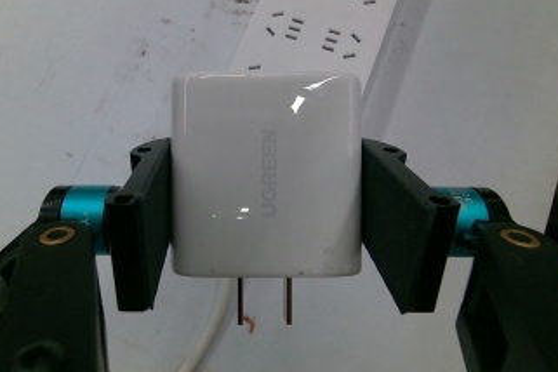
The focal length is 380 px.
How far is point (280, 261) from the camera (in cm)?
8.1
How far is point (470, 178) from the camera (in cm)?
23.9
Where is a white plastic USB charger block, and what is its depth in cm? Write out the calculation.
Position in the image: (266, 146)
Edges: (174, 174), (358, 174)
Apparent size = 358 - 174 = 184 px
Actual size ~ 4.0 cm
Distance from the camera = focal length * actual size / apparent size = 380 * 4.0 / 184 = 8.3 cm
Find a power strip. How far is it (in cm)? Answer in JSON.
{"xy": [317, 28], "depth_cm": 24.6}
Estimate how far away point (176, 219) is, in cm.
8.3
